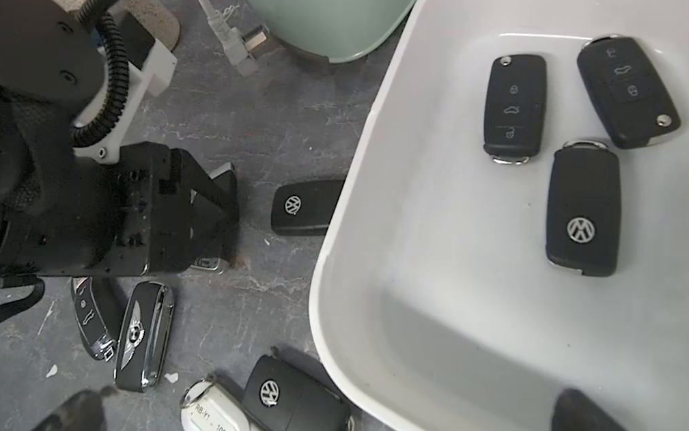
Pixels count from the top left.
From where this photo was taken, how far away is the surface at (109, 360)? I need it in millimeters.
341 mm.
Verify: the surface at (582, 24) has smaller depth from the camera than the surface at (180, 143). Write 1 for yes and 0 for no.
1
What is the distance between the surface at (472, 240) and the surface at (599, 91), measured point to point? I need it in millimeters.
About 107 mm apart.
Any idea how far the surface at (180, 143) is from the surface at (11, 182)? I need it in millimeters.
I'd say 241 mm.
